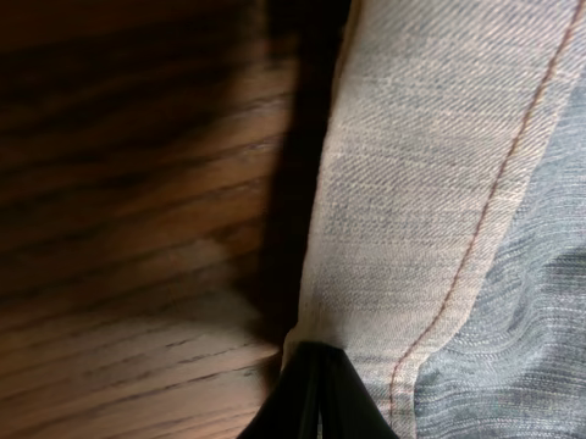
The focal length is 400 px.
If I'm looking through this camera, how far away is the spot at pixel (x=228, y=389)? The range from the camera to the spot at pixel (x=228, y=389) is 0.099 metres.
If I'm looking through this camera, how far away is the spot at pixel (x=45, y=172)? The range from the camera to the spot at pixel (x=45, y=172) is 0.061 metres.
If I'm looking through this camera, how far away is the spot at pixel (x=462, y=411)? The range from the camera to the spot at pixel (x=462, y=411) is 0.117 metres.
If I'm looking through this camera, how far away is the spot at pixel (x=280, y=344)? The range from the camera to the spot at pixel (x=280, y=344) is 0.095 metres.
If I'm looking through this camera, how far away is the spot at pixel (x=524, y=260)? The range from the camera to the spot at pixel (x=524, y=260) is 0.091 metres.
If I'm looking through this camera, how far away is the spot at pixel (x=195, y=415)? The range from the camera to the spot at pixel (x=195, y=415) is 0.101 metres.
